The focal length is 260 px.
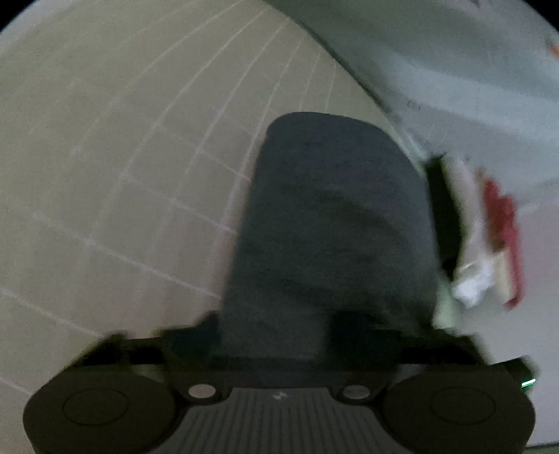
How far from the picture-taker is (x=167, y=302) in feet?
0.461

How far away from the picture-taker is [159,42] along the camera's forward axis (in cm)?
16.8

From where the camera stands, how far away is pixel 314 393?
2.27 inches

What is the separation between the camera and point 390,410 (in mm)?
48

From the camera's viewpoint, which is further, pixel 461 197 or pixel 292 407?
pixel 461 197

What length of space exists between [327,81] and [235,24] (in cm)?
16.5

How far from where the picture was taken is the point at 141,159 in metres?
0.146

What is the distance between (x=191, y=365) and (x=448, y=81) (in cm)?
54.8

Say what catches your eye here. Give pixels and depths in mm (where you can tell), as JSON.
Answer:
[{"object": "folded jeans", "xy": [332, 227]}, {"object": "green checked bed sheet", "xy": [121, 156], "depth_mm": 137}]

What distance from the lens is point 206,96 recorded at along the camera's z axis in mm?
192

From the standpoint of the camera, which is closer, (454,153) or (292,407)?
(292,407)

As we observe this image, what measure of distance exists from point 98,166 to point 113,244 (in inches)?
2.01

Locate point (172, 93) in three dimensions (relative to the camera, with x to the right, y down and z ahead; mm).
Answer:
(-86, -123, 171)

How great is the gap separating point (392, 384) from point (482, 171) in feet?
2.163

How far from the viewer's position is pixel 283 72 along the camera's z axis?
27.2 centimetres

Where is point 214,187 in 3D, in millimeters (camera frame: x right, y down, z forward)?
(-46, -42, 178)

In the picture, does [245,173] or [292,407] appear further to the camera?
[245,173]

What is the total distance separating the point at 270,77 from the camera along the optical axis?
0.253 m
